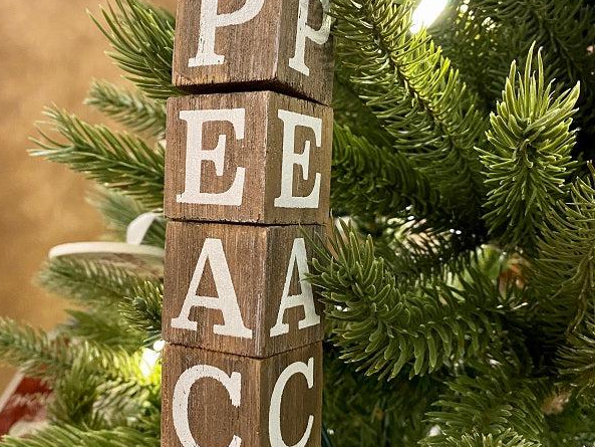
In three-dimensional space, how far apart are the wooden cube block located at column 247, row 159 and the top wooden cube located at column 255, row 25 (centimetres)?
3.7
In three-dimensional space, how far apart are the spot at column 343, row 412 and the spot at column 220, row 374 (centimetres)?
9.6
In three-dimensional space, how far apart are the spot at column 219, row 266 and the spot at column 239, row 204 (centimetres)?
1.9
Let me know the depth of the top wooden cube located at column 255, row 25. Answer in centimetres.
21.6
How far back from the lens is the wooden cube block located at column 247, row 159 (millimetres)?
214
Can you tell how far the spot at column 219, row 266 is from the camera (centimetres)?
22.1
